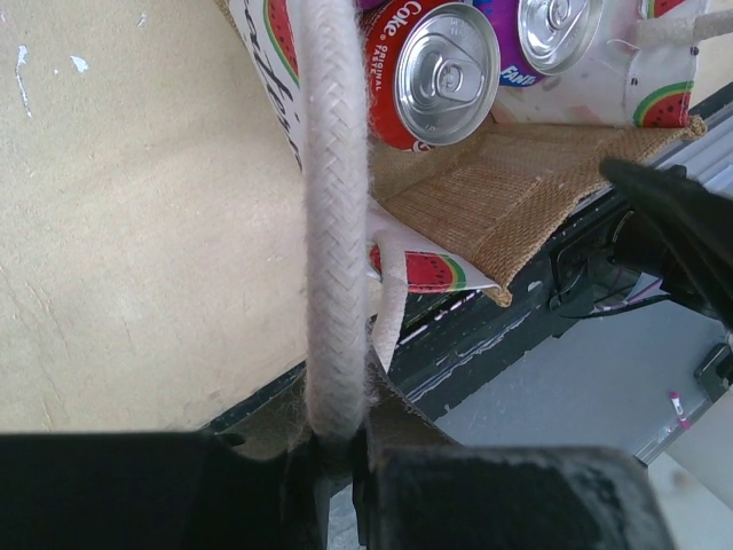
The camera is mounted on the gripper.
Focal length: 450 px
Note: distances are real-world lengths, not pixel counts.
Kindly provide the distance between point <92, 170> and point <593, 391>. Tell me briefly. The 3D distance between point <92, 170> and point <593, 391> comes to 0.607 m.
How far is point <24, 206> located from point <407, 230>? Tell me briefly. Between point <24, 206> and point <407, 230>, the distance is 0.199 m.
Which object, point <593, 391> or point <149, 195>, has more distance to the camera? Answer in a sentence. As for point <593, 391> and point <149, 195>, the farther away is point <593, 391>.
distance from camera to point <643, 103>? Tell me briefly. Looking through the camera, point <643, 103> is about 0.216 m away.
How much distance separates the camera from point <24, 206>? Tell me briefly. The picture puts point <24, 206> at a depth of 0.224 m.
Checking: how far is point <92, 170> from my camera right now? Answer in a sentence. From the viewpoint of this photo, point <92, 170> is 0.232 m away.
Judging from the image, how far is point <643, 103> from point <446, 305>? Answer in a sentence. Measured in 3D, the distance from point <643, 103> to point <446, 305> is 0.223 m.
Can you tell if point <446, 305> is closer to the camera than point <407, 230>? No.
